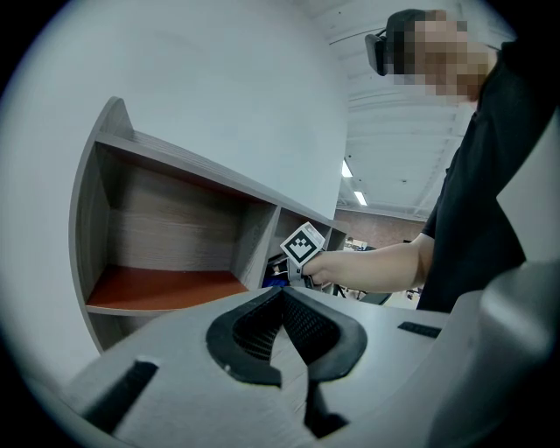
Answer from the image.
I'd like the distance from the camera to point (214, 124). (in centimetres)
approx. 26.1 cm

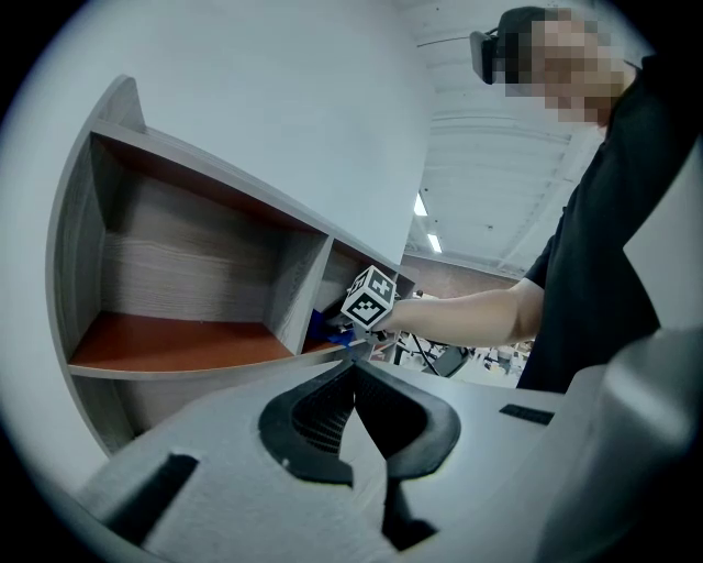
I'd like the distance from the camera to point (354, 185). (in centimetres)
approx. 45.3 cm

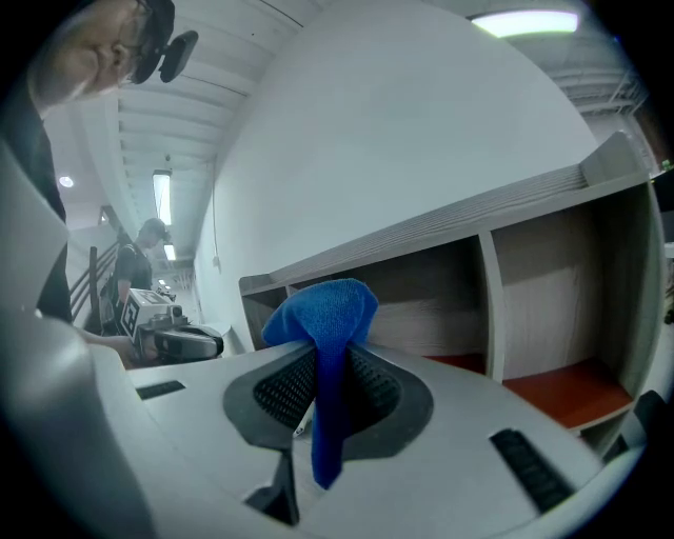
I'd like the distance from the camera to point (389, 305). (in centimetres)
approx. 32.3 cm

